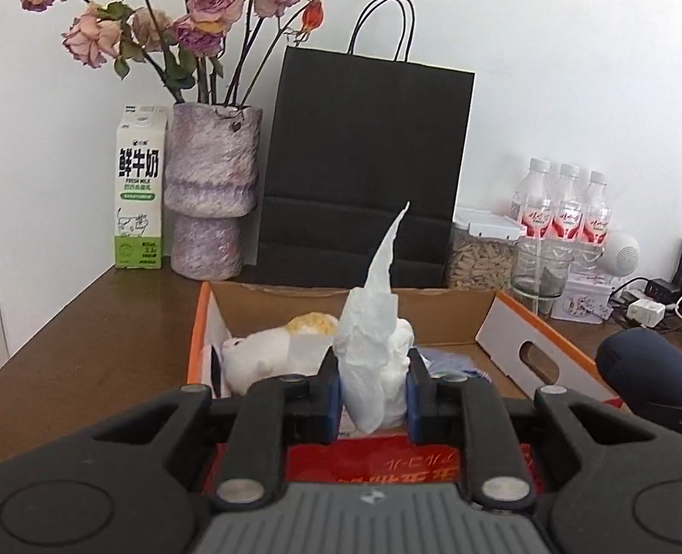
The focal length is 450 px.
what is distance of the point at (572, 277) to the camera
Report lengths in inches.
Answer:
The camera is 25.0 inches from the point at (572, 277).
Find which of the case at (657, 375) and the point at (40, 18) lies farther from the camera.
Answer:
The point at (40, 18) lies farther out.
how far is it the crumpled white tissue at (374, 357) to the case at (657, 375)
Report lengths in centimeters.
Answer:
Roughly 17.7 centimeters in a straight line.
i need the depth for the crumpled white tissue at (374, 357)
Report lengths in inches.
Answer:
It's roughly 4.7 inches from the lens.
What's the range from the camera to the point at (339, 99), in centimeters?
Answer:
Around 55.3 centimeters.
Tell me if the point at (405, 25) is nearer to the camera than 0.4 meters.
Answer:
no
